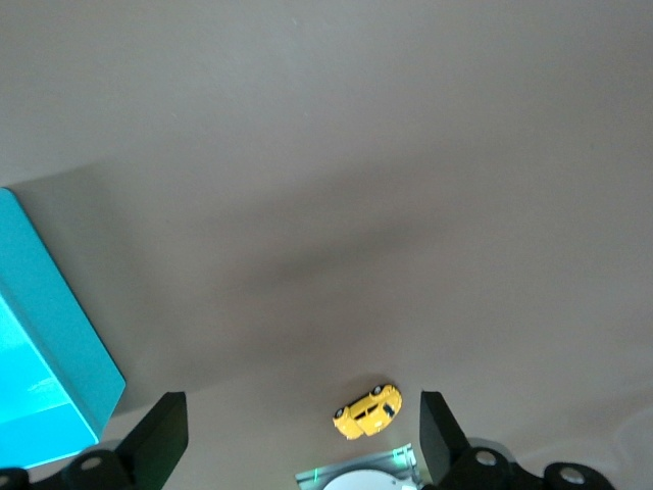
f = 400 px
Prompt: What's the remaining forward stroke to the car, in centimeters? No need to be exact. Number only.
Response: 38

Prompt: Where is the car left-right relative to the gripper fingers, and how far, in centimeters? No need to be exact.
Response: 6 right

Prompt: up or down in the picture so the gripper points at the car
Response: down

